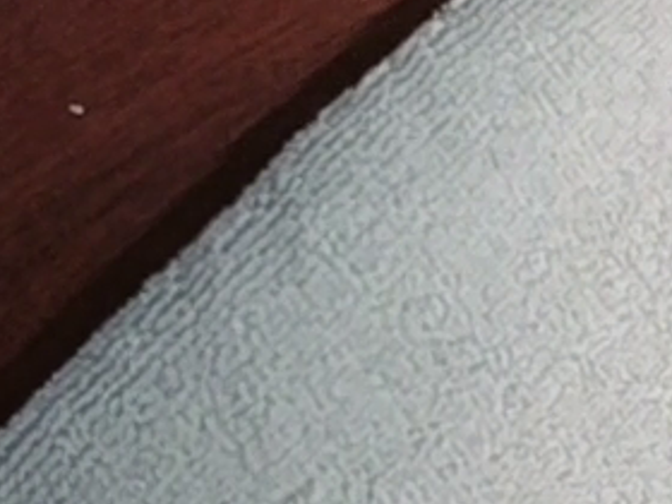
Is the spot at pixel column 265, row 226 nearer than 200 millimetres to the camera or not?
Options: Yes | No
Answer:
Yes
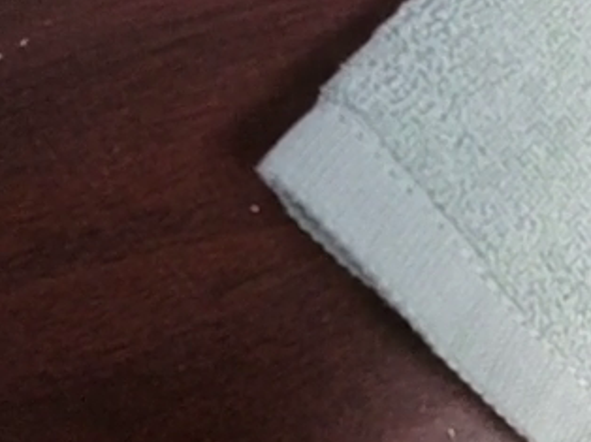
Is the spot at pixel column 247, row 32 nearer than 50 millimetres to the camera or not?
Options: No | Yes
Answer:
No
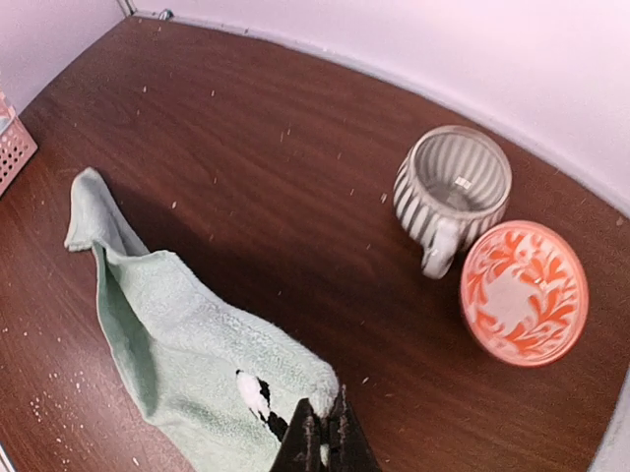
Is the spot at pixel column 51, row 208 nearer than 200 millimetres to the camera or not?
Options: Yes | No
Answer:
No
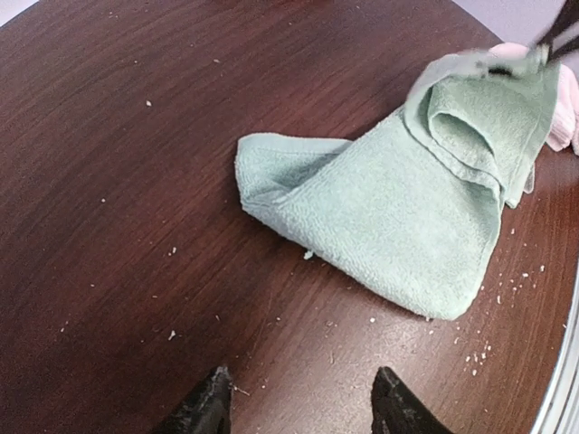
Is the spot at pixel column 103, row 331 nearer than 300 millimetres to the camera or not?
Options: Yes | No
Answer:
Yes
